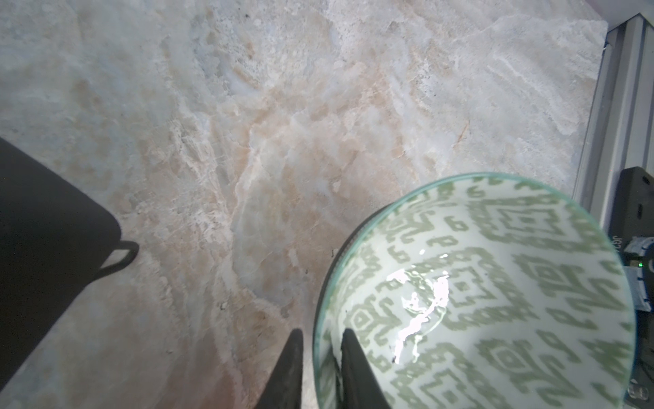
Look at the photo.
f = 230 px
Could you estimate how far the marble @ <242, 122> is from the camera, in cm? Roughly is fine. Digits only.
15
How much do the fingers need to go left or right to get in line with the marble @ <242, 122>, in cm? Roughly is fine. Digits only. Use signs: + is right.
-5
